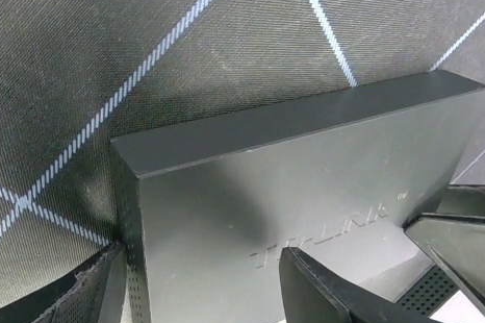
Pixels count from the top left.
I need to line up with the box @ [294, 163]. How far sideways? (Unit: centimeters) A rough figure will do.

From here, 3cm to the right.

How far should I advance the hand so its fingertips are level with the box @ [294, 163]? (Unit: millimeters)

Roughly 15mm.

